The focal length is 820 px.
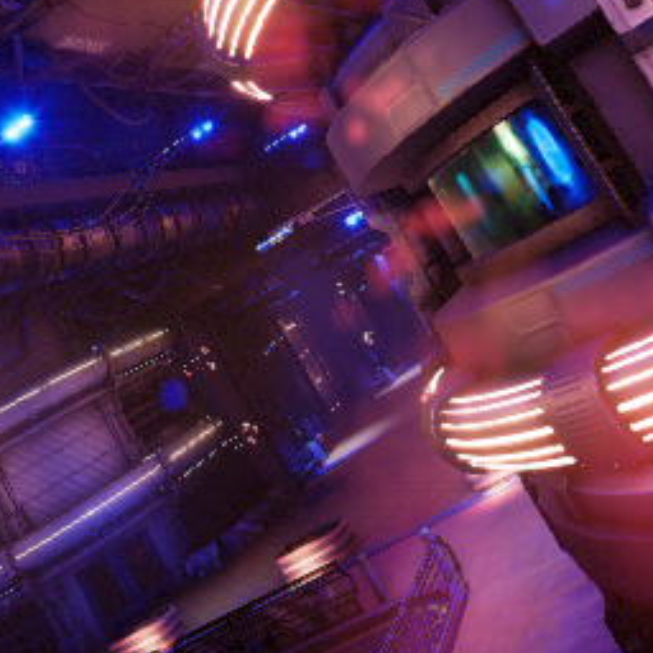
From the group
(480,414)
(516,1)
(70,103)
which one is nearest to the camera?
(516,1)

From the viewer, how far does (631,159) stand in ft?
20.6

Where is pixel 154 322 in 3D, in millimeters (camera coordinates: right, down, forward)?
(-7532, -495, 37736)

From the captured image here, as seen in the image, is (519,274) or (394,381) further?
(394,381)

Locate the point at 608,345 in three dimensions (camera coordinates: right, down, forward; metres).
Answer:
(2.17, 0.11, 6.23)

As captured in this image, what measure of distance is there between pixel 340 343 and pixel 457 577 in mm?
34588

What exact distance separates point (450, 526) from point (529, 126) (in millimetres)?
15584

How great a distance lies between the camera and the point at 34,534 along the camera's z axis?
1233 inches

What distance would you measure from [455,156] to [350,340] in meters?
45.9

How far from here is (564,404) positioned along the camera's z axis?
6.19 meters

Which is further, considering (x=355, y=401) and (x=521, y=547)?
(x=355, y=401)

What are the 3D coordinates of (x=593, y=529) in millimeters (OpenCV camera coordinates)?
(2577, 1861, 8139)

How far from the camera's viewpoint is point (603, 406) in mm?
5949

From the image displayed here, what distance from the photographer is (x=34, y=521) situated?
3212 cm

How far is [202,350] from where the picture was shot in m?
38.4

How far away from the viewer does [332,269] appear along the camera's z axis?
39.9 meters

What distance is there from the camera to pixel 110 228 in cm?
2445

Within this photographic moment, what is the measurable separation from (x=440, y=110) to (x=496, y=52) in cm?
77

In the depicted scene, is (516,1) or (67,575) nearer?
(516,1)

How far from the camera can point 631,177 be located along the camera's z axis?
21.2 ft

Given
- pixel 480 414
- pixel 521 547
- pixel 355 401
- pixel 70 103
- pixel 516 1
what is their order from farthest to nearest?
pixel 355 401 → pixel 70 103 → pixel 521 547 → pixel 480 414 → pixel 516 1

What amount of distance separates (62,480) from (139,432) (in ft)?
12.8

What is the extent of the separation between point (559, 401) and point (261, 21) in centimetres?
428
